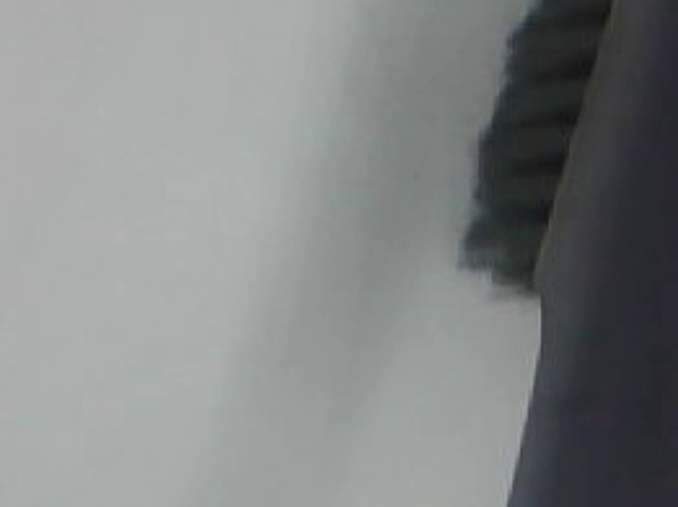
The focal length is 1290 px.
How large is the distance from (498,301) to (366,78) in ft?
0.21

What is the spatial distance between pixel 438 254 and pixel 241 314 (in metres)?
0.05

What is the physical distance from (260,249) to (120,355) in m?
0.04

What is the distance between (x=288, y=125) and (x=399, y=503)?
0.319 feet

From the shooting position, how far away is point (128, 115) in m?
0.31

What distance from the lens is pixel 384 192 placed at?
1.027 ft

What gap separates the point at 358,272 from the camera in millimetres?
315

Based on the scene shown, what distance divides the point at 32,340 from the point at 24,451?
0.091 ft

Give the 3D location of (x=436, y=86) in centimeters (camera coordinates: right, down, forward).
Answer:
(2.3, -4.0, 31.1)

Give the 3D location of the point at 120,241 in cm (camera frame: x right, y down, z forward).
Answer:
(-5.3, -0.3, 31.0)

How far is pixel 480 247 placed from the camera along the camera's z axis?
31.6 centimetres

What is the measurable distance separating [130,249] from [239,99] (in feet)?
0.15

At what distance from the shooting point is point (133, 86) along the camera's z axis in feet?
1.00

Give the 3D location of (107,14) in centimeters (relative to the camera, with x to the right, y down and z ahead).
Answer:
(-5.5, -5.7, 30.4)

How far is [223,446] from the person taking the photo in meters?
0.32

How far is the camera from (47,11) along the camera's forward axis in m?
0.30

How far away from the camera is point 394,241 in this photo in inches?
12.38

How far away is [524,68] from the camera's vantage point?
0.31 metres
